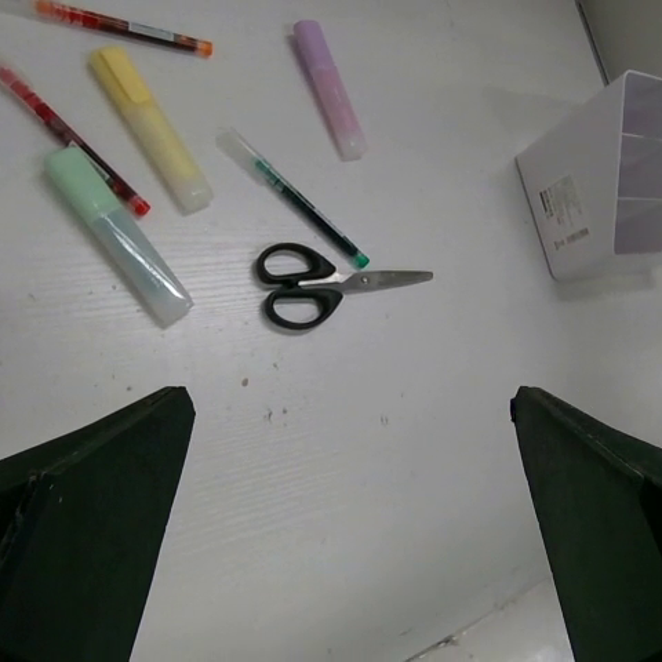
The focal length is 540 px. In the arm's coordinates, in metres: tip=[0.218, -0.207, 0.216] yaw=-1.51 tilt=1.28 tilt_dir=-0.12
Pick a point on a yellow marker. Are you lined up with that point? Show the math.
Yellow marker: pixel (119, 79)
Where the gripper would land if it went straight down: (183, 468)
Gap right in the image ≈ -0.072 m
Gap up in the image ≈ 0.240 m
Image right, in the arm's axes = (cos(yaw), sin(yaw)) = (cos(-1.51), sin(-1.51)) = (0.061, -0.998)
Image up, in the arm's axes = (-sin(yaw), cos(yaw)) = (0.998, 0.061)
Move = gap right · image right + gap up · image up = -0.072 · (0.061, -0.998) + 0.240 · (0.998, 0.061) = (0.235, 0.086) m
Goal = tip + move = (0.218, -0.207) + (0.235, 0.086) = (0.453, -0.121) m
Length of the move = √(0.235² + 0.086²) = 0.250 m
Lined up (within 0.02 m)? 0.250 ≥ 0.02, so no
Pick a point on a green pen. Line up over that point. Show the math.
Green pen: pixel (229, 141)
Where the gripper would land if it went straight down: (183, 468)
Gap right in the image ≈ 0.006 m
Gap up in the image ≈ 0.232 m
Image right, in the arm's axes = (cos(yaw), sin(yaw)) = (cos(-1.51), sin(-1.51)) = (0.061, -0.998)
Image up, in the arm's axes = (-sin(yaw), cos(yaw)) = (0.998, 0.061)
Move = gap right · image right + gap up · image up = 0.006 · (0.061, -0.998) + 0.232 · (0.998, 0.061) = (0.232, 0.008) m
Goal = tip + move = (0.218, -0.207) + (0.232, 0.008) = (0.450, -0.199) m
Length of the move = √(0.232² + 0.008²) = 0.232 m
Already lined up (within 0.02 m)? 0.232 ≥ 0.02, so no
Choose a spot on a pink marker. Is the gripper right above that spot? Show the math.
Pink marker: pixel (316, 54)
Where the gripper would land if it went straight down: (183, 468)
Gap right in the image ≈ 0.064 m
Gap up in the image ≈ 0.331 m
Image right, in the arm's axes = (cos(yaw), sin(yaw)) = (cos(-1.51), sin(-1.51)) = (0.061, -0.998)
Image up, in the arm's axes = (-sin(yaw), cos(yaw)) = (0.998, 0.061)
Move = gap right · image right + gap up · image up = 0.064 · (0.061, -0.998) + 0.331 · (0.998, 0.061) = (0.334, -0.044) m
Goal = tip + move = (0.218, -0.207) + (0.334, -0.044) = (0.552, -0.251) m
Length of the move = √(0.334² + (-0.044)²) = 0.337 m
Lined up (within 0.02 m)? 0.337 ≥ 0.02, so no
